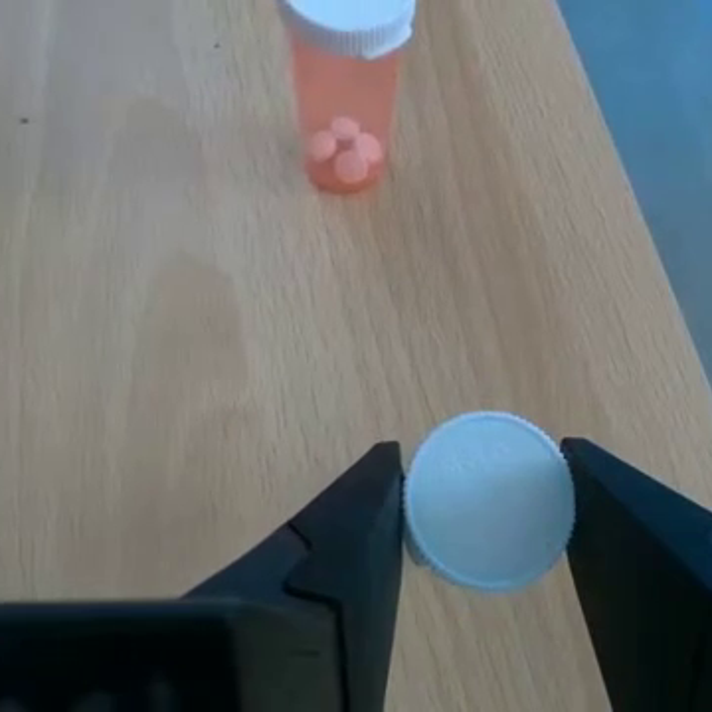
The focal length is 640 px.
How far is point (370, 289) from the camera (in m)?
0.16
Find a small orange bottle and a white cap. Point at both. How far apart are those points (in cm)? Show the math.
Small orange bottle: at (351, 32), depth ≈ 11.8 cm
White cap: at (487, 495), depth ≈ 9.5 cm
Offset across the image ≈ 8.4 cm
Depth offset = 11.8 - 9.5 = 2.3 cm
Total distance = sqrt(offset across the image^2 + depth offset^2) = sqrt(8.4^2 + 2.3^2) = 8.7 cm
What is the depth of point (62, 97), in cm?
16.8
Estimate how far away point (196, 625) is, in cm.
3.4
